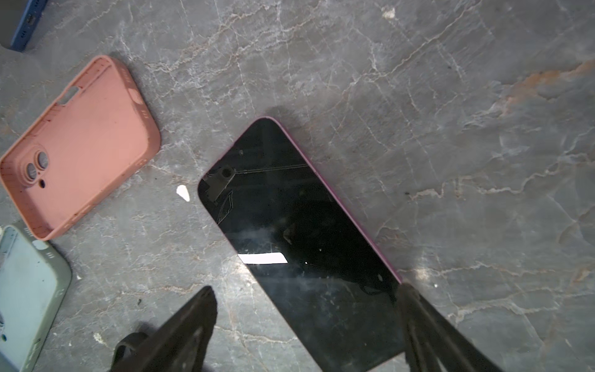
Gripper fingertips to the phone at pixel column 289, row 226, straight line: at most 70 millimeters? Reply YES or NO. YES
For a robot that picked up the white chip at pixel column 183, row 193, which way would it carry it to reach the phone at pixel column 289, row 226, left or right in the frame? right
